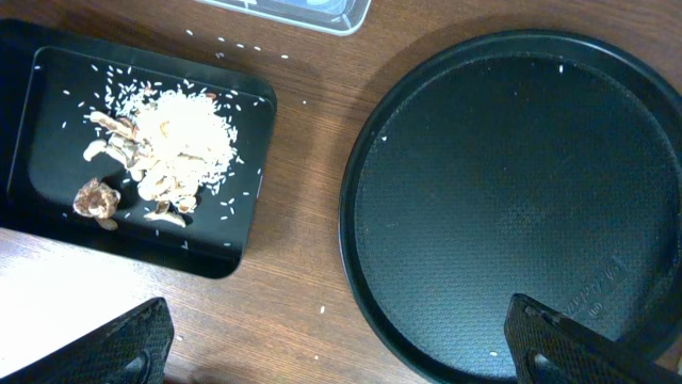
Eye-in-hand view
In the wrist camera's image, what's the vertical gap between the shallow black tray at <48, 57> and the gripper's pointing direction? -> 1.7 inches up
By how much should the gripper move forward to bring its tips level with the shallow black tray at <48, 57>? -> around 11.8 inches
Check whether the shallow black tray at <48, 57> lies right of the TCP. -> no
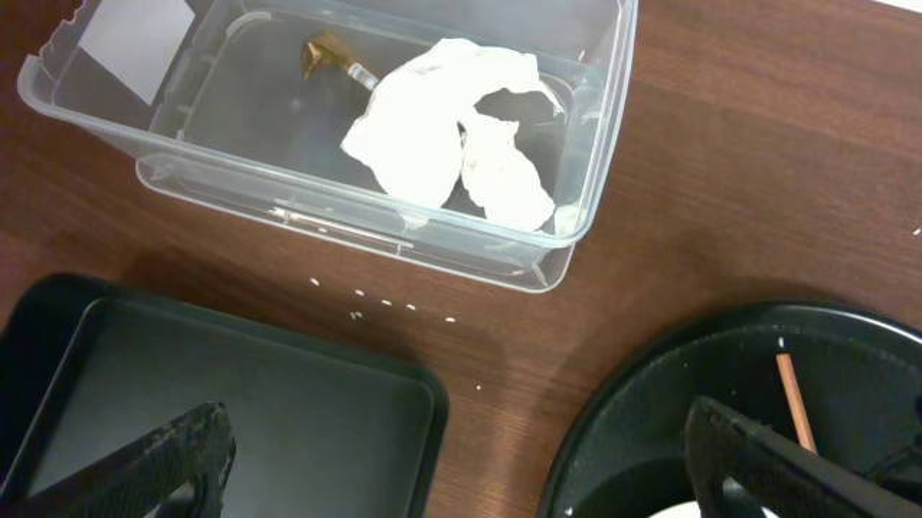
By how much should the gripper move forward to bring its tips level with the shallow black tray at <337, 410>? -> around 6.4 inches
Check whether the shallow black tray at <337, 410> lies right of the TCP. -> no
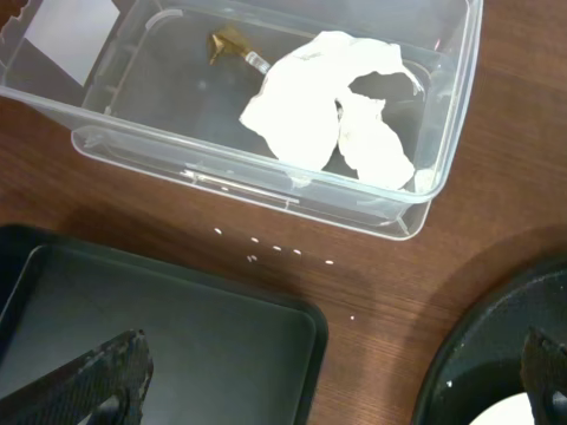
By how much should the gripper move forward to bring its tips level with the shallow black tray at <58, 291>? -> around 7.3 inches
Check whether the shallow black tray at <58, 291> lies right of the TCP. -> no
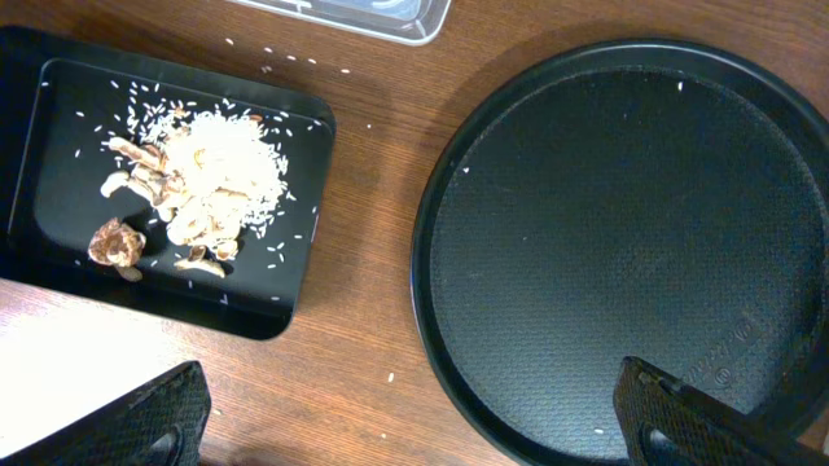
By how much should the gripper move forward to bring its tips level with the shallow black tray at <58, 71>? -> around 11.8 inches
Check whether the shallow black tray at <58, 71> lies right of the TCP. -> no
